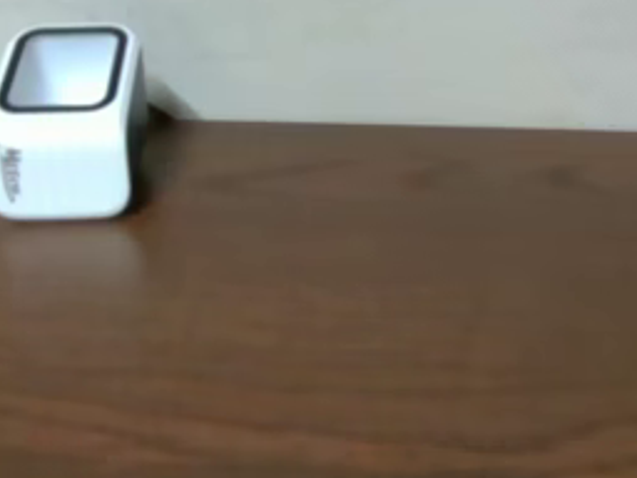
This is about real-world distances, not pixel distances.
Measured point to point, point column 337, row 456 and point column 41, row 344 are 16 centimeters apart.
Along the optical axis, point column 297, row 100 is offset behind point column 41, row 344 by 21 centimeters.
In this image, the depth of point column 337, row 456 is roughly 33 centimeters.
Point column 558, row 155 lies at roughly 55 centimeters from the camera.
Of point column 105, row 105 and point column 536, row 359, nearest the camera position is point column 536, row 359.
